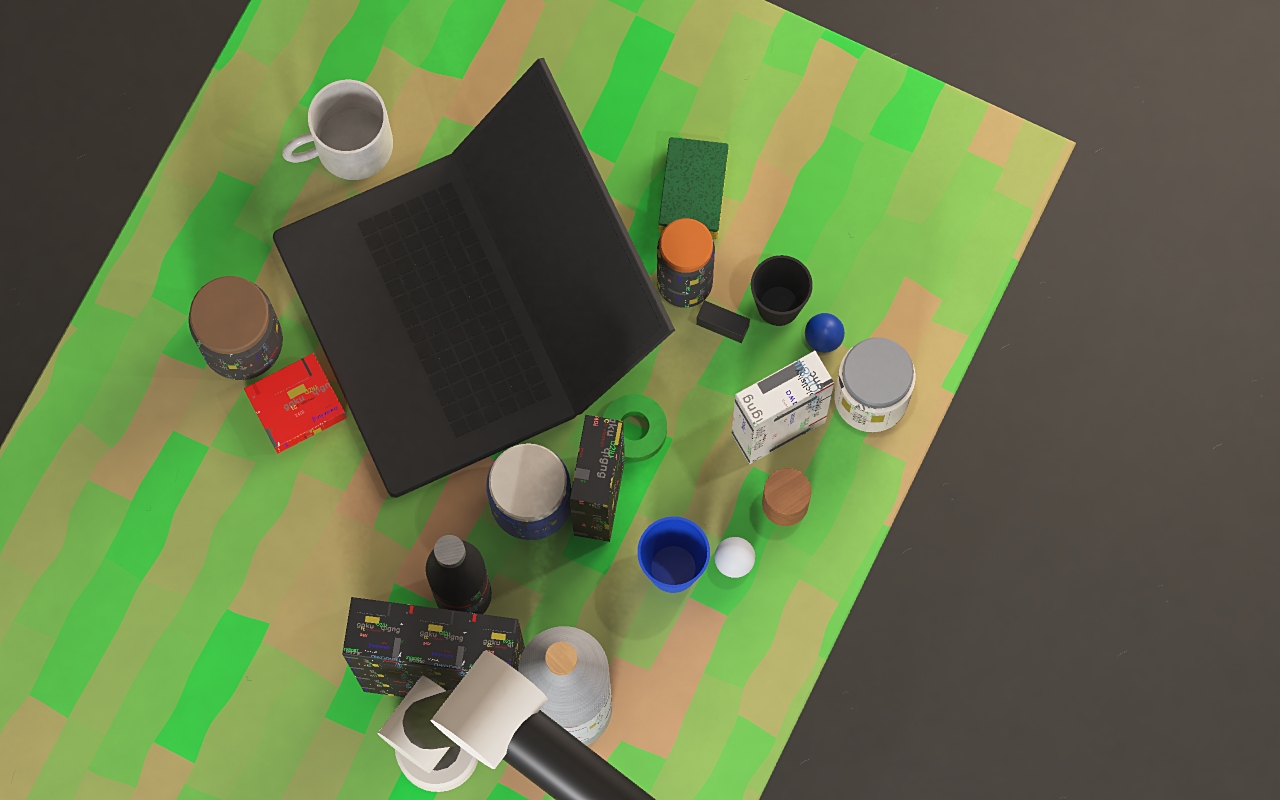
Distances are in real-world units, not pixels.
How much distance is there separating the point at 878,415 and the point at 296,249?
65.5 centimetres

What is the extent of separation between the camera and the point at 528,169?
10.794ft

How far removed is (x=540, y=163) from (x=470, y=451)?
12.37 inches

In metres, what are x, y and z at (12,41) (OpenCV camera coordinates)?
(-0.856, -0.489, 4.249)

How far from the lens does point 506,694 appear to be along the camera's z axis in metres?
2.493

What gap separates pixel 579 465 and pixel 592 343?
0.184 m

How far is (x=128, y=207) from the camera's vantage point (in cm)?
418.9

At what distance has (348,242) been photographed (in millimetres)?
3365

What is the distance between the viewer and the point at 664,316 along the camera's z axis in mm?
3170

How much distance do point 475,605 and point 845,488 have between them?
0.417m

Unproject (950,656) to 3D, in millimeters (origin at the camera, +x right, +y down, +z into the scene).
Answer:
(402, 332, 4031)

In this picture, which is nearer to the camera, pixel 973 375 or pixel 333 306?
pixel 333 306

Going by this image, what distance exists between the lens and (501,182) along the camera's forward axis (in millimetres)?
3331

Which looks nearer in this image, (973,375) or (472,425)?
(472,425)

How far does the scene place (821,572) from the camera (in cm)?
328.4

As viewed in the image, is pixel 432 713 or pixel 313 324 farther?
pixel 313 324

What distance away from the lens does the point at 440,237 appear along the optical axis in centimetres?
336.6
